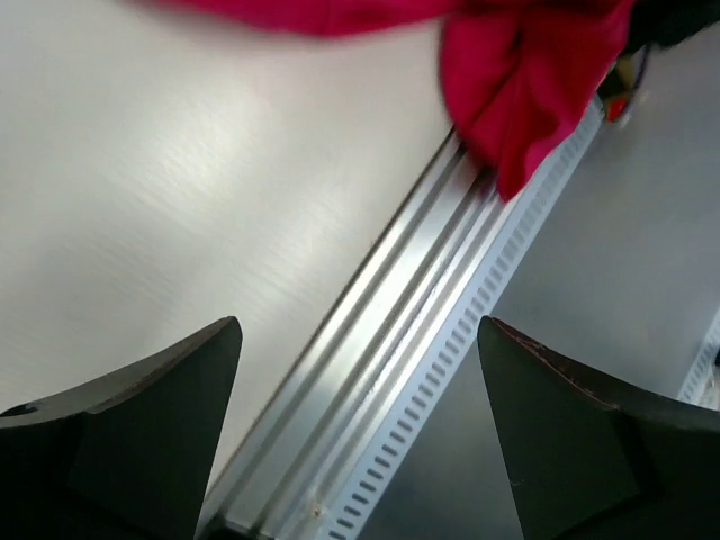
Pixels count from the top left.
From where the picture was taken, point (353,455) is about 13.2 in away.
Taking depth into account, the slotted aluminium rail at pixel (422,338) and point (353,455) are 4.1 in apart.
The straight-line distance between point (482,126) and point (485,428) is 10.2 in.
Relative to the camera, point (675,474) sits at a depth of 2.2 in.
